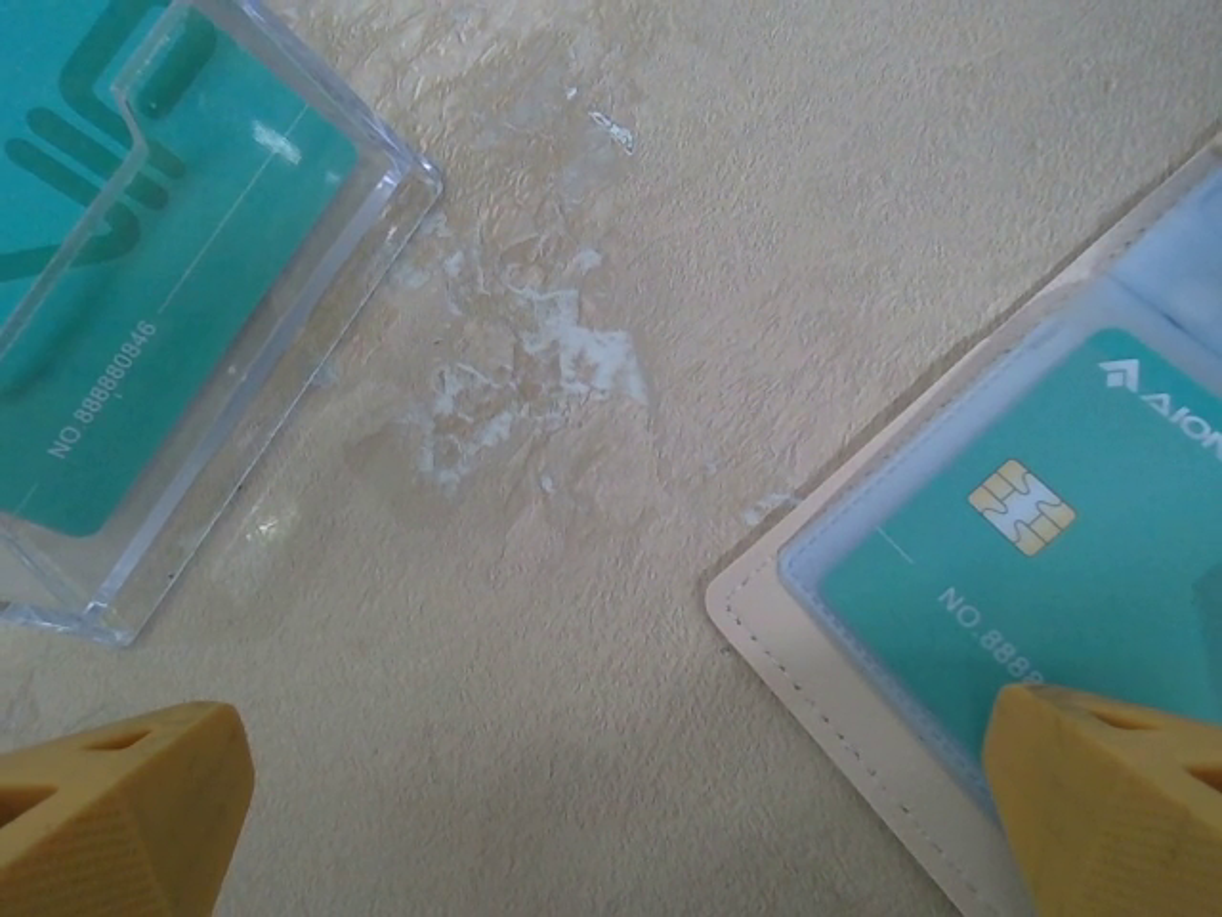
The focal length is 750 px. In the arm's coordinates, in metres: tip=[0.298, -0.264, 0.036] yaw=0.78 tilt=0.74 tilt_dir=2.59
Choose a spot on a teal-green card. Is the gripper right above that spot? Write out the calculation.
Teal-green card: at (111, 344)
Going straight down, the gripper lands at: (636, 713)
Error right in the picture: about -0.084 m
Error up in the picture: about 0.058 m
Picture right, in the arm's axes = (cos(yaw), sin(yaw)) = (cos(0.78), sin(0.78)) = (0.711, 0.703)
Picture up, in the arm's axes = (-sin(yaw), cos(yaw)) = (-0.703, 0.711)
Move = error right * picture right + error up * picture up = -0.084 * (0.711, 0.703) + 0.058 * (-0.703, 0.711) = (-0.100, -0.018) m
Target = tip + move = (0.298, -0.264) + (-0.100, -0.018) = (0.198, -0.282) m
Distance to move = sqrt((-0.100)^2 + (-0.018)^2) = 0.102 m
Lined up (within 0.02 m)? 0.102 >= 0.02, so no
